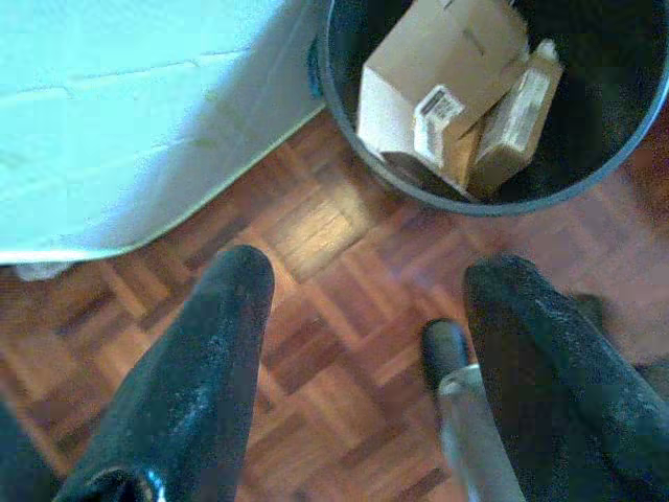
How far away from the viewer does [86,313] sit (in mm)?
695

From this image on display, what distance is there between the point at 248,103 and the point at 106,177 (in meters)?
0.173

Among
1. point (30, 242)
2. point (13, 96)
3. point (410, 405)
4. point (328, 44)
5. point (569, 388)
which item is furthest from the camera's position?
point (410, 405)

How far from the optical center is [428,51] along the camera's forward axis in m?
0.459

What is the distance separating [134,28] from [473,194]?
0.394m

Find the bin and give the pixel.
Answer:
(585,157)

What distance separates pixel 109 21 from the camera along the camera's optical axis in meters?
0.261

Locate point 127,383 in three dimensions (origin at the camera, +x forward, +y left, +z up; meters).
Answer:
(0.061, 0.031, -0.019)

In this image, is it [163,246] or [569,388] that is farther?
[163,246]

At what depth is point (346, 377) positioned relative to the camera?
0.666 meters

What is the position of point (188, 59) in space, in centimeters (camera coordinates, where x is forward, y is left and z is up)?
(34.7, 12.3, 16.3)

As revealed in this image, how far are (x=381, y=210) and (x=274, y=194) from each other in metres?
0.170

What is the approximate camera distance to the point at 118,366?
27.32 inches

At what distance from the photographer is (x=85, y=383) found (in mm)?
701

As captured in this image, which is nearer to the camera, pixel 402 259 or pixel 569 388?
pixel 569 388

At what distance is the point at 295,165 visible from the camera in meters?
0.666

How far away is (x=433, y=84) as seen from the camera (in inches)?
18.89
